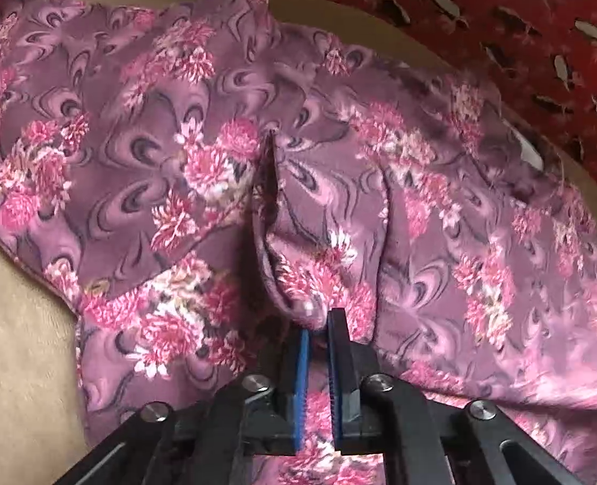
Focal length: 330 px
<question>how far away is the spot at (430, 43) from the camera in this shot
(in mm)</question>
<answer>That's 249 mm.</answer>
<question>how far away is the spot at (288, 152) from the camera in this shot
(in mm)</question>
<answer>That's 146 mm.</answer>
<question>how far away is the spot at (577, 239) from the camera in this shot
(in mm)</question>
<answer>That's 206 mm.</answer>
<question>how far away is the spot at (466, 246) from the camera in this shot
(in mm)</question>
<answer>That's 163 mm.</answer>
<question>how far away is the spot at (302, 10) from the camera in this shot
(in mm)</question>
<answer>That's 222 mm.</answer>
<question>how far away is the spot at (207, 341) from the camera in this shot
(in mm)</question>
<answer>That's 119 mm.</answer>
